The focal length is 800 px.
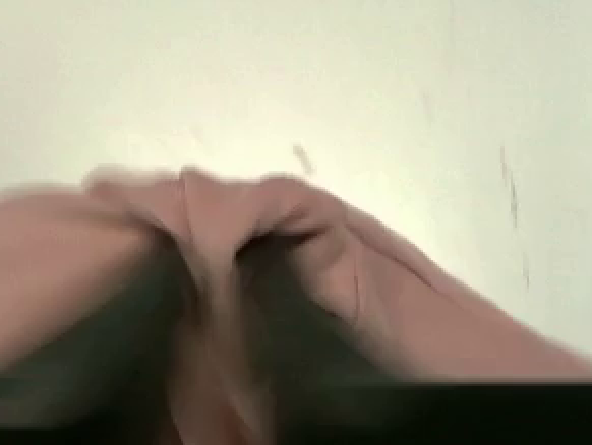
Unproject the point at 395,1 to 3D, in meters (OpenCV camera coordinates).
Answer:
(0.057, -0.128, 0.456)

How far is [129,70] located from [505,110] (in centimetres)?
21.3

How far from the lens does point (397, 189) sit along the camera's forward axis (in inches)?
17.00

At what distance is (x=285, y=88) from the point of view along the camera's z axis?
0.445 m

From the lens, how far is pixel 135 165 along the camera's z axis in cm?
43.7

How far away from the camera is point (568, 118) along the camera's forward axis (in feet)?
1.437

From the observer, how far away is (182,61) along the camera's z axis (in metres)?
0.450

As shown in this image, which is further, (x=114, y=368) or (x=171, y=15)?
(x=171, y=15)

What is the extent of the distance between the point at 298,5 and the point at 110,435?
16.31 inches

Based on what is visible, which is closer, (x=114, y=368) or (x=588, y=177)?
(x=114, y=368)

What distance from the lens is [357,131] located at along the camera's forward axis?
439mm

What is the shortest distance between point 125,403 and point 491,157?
0.383 meters

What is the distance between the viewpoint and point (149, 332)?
0.313ft

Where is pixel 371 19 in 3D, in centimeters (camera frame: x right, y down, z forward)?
(4.3, -11.7, 45.3)

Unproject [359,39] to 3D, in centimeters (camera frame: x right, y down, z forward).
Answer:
(3.6, -10.5, 45.1)

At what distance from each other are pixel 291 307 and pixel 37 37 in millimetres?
403

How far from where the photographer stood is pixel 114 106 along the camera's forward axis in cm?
44.5

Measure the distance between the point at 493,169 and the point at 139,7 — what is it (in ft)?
0.730

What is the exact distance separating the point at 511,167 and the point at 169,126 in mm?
188

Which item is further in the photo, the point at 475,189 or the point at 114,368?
the point at 475,189

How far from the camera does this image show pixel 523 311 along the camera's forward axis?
41.7 centimetres
